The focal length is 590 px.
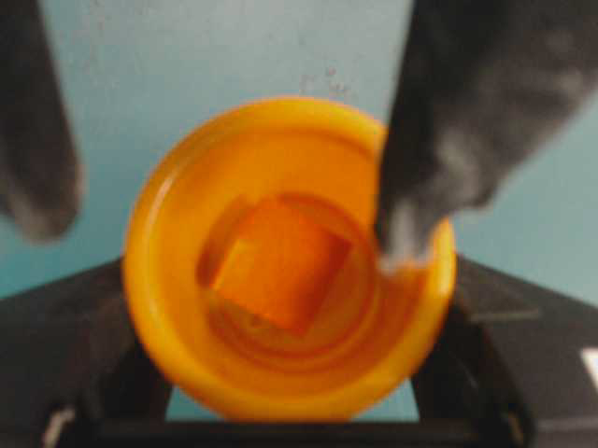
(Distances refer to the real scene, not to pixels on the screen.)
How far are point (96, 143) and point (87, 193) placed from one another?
0.020 m

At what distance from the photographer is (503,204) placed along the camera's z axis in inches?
8.61

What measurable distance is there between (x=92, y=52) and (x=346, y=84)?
0.335 ft

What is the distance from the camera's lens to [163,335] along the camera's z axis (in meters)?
0.100

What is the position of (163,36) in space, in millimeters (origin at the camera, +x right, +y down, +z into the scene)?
(-50, -73, 236)

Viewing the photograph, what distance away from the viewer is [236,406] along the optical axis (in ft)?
0.318

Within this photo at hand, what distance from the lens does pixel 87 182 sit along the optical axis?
23.0 centimetres

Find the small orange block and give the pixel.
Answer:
[280, 263]

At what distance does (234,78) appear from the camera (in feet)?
0.761

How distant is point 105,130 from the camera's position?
232 mm

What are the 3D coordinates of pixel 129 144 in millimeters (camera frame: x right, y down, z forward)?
(-62, -30, 231)

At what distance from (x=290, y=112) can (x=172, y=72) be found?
0.461ft

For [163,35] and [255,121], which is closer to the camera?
[255,121]

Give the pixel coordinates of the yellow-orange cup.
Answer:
(187, 328)

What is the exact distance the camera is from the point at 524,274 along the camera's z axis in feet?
0.705

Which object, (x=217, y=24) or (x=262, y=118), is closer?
(x=262, y=118)

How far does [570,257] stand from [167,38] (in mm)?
174

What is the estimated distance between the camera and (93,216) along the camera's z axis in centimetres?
22.7

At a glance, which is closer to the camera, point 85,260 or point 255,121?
point 255,121
